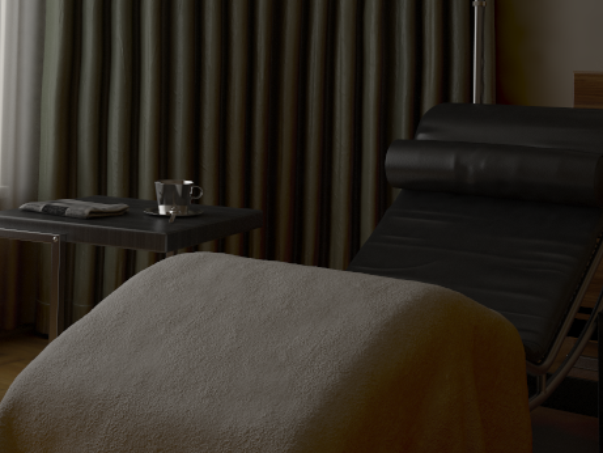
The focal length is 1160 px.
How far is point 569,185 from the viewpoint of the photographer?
2829 millimetres

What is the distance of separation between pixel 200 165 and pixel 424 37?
34.4 inches

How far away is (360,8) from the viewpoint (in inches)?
155

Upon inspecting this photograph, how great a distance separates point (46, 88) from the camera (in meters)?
3.67

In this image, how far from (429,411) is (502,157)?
1.06 meters

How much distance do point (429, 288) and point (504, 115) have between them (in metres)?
1.15

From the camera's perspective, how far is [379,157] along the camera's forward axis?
12.9 ft

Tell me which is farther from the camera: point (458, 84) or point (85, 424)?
point (458, 84)

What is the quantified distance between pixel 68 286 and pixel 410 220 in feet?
4.28

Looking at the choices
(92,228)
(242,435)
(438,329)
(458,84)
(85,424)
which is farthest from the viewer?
(458,84)

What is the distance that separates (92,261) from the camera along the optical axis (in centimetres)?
374

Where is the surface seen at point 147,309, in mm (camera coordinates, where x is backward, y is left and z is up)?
(-2122, 278, -147)

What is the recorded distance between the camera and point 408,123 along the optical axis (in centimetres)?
390

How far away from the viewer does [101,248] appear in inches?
149

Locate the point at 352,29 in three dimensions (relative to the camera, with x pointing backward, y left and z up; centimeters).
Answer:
(-387, -17, 66)

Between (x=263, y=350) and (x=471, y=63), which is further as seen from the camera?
(x=471, y=63)

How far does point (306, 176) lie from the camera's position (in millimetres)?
3945

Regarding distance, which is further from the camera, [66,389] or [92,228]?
[92,228]

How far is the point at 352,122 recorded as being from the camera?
12.8 feet

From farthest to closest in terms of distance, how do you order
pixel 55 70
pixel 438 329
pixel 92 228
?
pixel 55 70 > pixel 92 228 > pixel 438 329

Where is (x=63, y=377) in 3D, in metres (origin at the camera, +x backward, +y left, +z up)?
(-1.98, 0.40, -0.25)

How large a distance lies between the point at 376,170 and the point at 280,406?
218 centimetres

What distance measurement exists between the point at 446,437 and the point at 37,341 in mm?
1997
